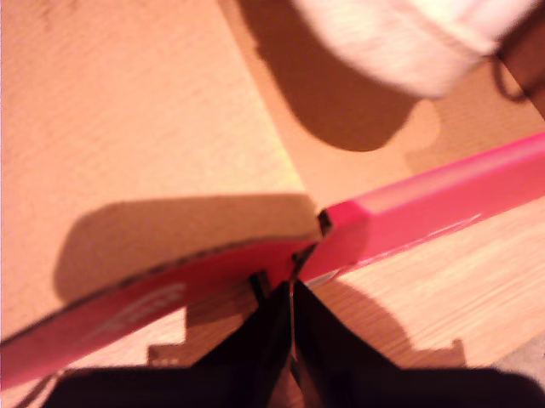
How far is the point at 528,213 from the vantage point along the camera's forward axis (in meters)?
0.23

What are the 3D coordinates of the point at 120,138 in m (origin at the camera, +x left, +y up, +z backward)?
(0.045, 0.021, -0.109)

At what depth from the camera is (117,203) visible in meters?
0.10

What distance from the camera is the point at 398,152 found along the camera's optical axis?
0.23 m

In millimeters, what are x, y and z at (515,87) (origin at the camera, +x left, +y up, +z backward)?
(-156, 84, -258)

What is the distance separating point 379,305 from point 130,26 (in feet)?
0.53

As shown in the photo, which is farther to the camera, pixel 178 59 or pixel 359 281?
pixel 359 281

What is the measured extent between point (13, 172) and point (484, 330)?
0.699ft

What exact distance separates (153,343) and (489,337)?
0.539 ft

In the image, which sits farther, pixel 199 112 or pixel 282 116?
pixel 282 116

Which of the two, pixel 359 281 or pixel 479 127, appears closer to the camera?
pixel 359 281

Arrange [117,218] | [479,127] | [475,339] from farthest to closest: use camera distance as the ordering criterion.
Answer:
[479,127], [475,339], [117,218]

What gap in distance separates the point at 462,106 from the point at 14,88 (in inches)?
9.28

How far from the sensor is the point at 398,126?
0.23 metres

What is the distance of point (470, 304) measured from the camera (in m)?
0.20

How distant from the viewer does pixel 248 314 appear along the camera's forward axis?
0.19 metres

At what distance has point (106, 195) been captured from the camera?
106mm

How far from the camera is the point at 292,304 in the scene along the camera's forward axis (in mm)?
116

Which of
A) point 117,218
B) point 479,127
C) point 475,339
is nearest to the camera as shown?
point 117,218

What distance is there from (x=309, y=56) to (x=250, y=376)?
0.729ft

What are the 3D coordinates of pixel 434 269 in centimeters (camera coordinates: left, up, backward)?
(-8.1, -3.0, -20.6)

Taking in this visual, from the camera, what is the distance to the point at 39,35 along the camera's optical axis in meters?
0.13

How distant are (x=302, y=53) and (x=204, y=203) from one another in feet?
0.60
